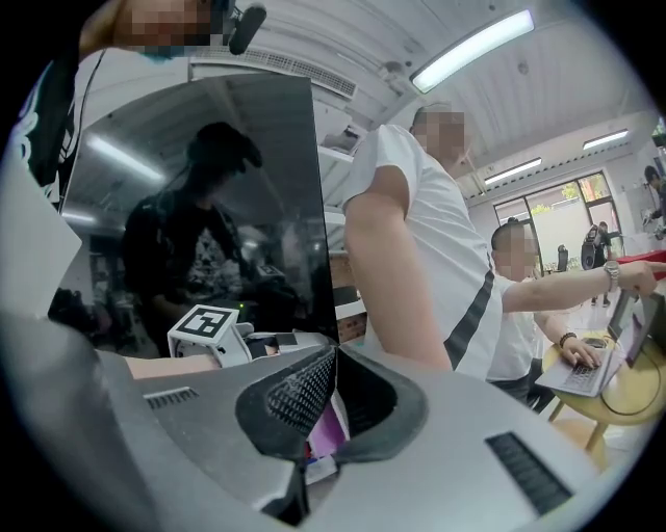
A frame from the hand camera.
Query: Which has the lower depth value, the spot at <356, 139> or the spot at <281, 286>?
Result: Between the spot at <281, 286> and the spot at <356, 139>, the nearer to the camera turns out to be the spot at <281, 286>.
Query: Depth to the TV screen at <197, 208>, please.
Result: Seen from the camera, the TV screen at <197, 208> lies at a depth of 20.5 centimeters.
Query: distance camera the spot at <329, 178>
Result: From the lens, the spot at <329, 178> is about 106.9 centimeters away.
